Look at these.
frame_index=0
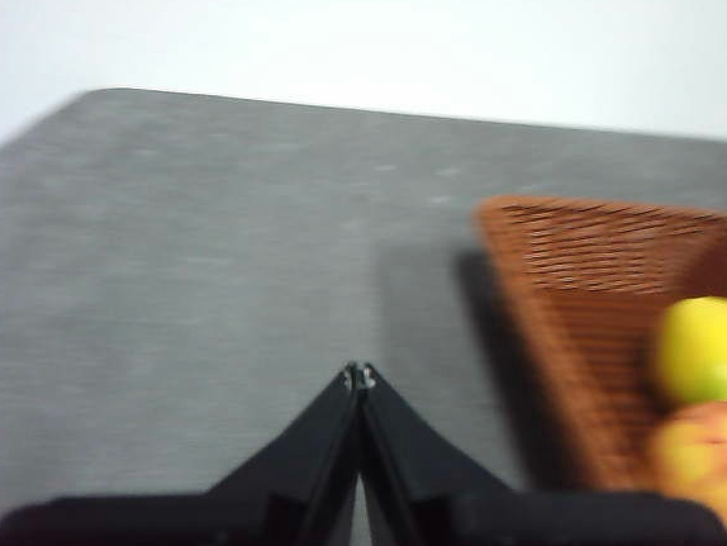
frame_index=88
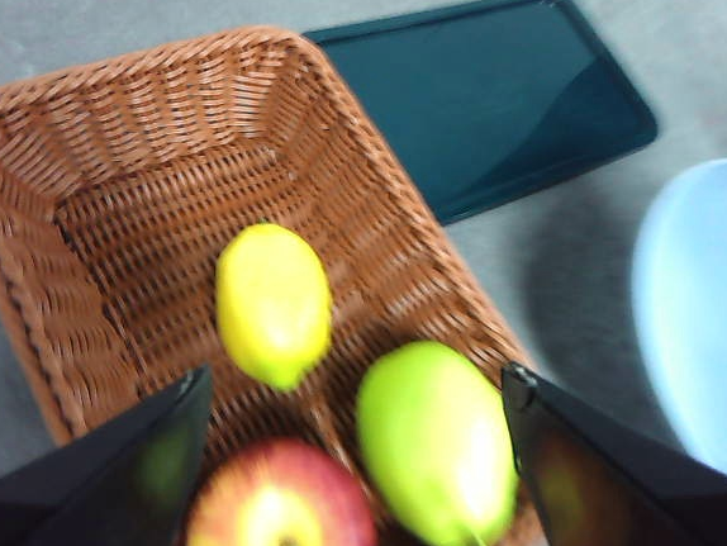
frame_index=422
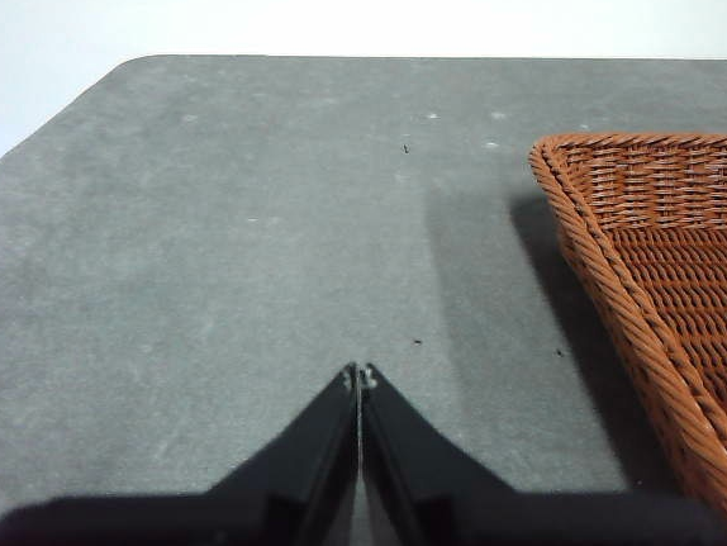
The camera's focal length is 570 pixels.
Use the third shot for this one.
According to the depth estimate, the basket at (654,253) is 35 cm from the camera.
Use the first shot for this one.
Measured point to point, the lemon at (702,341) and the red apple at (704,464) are 10 cm apart.
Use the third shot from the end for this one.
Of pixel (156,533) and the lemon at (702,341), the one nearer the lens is pixel (156,533).
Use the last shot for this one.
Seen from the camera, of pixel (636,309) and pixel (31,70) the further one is pixel (31,70).
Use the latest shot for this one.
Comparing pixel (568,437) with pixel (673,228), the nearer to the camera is pixel (568,437).
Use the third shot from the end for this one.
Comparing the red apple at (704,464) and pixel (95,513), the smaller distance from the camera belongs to pixel (95,513).
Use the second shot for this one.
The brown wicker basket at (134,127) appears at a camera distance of 31 cm.
